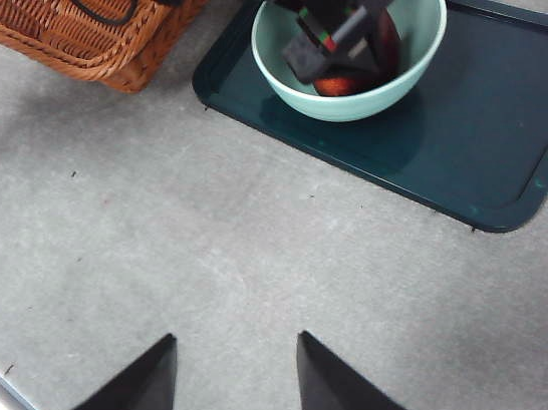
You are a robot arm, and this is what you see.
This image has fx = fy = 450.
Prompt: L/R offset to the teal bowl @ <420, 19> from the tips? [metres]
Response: Best guess: 0.119m to the right.

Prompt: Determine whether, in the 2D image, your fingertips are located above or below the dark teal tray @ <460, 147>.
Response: The fingertips appear below the dark teal tray @ <460, 147> in the 2D image.

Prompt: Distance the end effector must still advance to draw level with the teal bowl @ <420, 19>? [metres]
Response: Estimated 0.221m.

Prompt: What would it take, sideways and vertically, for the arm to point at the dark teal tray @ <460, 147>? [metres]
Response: The move is 0.147m to the right and 0.020m up.

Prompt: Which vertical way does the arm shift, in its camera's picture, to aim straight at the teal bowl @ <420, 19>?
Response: Up, in the image.

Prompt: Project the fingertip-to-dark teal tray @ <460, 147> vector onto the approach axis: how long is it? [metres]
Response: Around 0.196m forward.

